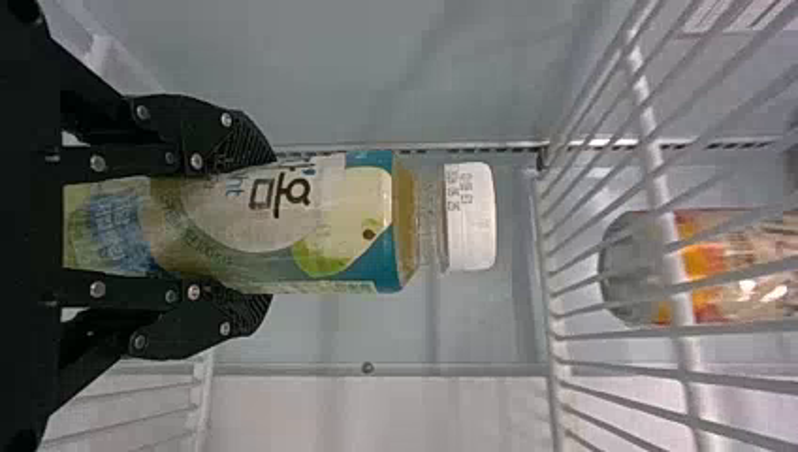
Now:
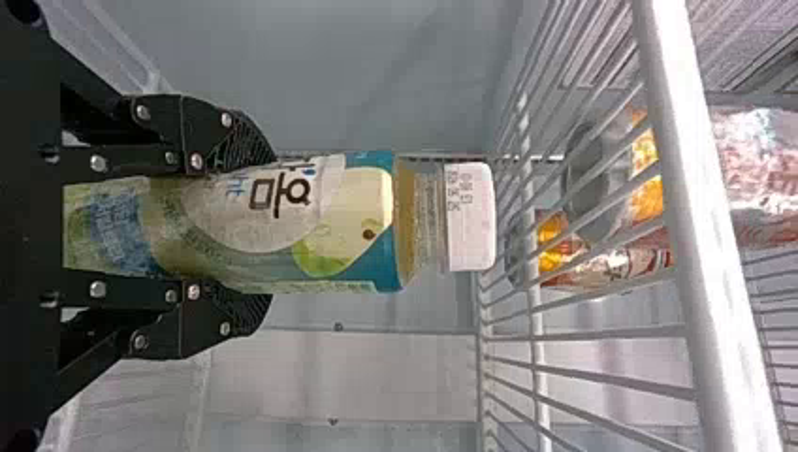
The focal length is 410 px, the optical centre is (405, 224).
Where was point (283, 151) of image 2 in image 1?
[292, 148]
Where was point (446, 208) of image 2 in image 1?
moved
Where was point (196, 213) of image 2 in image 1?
moved
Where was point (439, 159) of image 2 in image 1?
[487, 149]
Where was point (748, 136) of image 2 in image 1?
out of view
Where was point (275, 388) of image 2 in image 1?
[288, 447]
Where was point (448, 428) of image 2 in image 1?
out of view
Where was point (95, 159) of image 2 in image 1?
on the gripper
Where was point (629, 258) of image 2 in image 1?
out of view
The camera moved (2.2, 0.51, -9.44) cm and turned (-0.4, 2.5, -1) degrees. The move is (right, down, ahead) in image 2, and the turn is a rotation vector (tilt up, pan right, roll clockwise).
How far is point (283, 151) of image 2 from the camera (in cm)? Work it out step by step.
In image 1: (292, 148)
Lens distortion: small
With the camera's turn undone = (292, 148) rotated by (0.4, -2.5, 1) degrees = (274, 142)
Shift in x = 274 − 283 = -9 px, too small to triangulate
Depth ≈ 45.3 cm
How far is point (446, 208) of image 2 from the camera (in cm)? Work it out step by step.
In image 1: it moved, so can't triangulate
Depth ≈ 13.6 cm
